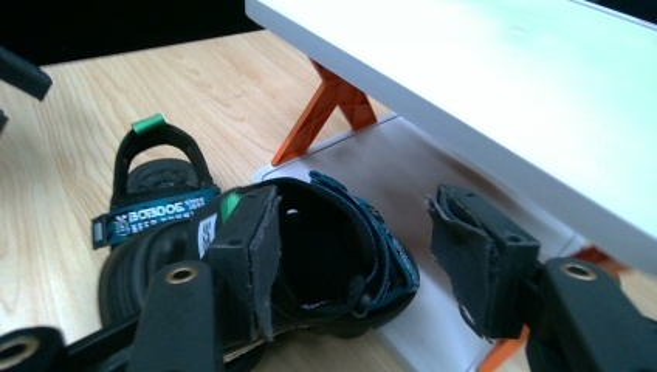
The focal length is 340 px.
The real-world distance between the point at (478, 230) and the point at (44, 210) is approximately 12.9 inches.
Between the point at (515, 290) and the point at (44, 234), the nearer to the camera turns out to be the point at (515, 290).
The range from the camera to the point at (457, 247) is 3.3 inches.
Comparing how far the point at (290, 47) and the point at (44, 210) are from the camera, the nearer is the point at (44, 210).
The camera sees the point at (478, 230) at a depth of 3.0 inches.
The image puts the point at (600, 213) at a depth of 3.9 inches.
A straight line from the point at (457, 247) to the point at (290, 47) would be 20.2 inches long.
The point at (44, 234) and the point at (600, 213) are 13.3 inches apart.
